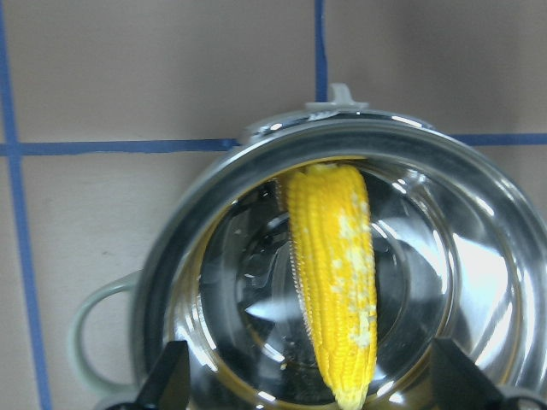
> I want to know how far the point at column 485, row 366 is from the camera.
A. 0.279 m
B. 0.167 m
A.
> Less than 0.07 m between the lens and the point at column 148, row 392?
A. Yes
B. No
B.
